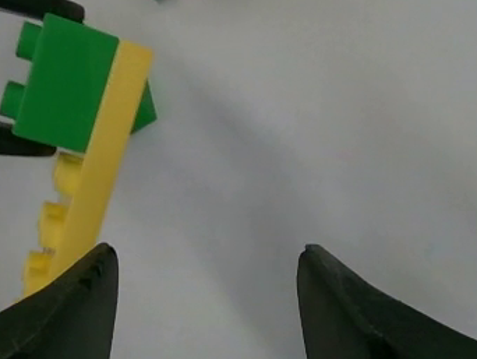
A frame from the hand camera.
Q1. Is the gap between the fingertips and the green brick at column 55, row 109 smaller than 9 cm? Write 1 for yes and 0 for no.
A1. 1

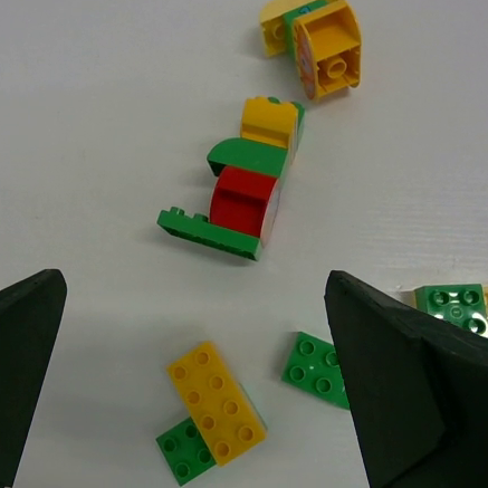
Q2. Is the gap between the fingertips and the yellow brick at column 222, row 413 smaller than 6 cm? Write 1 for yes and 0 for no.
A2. 0

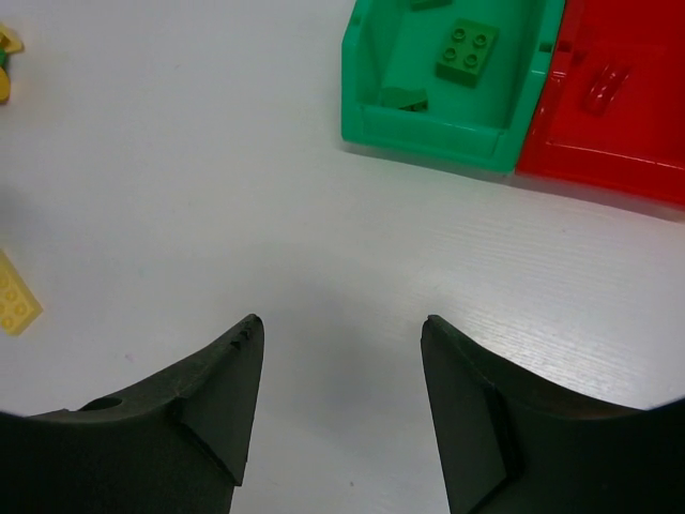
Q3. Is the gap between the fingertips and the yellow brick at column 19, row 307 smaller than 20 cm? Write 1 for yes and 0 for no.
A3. 0

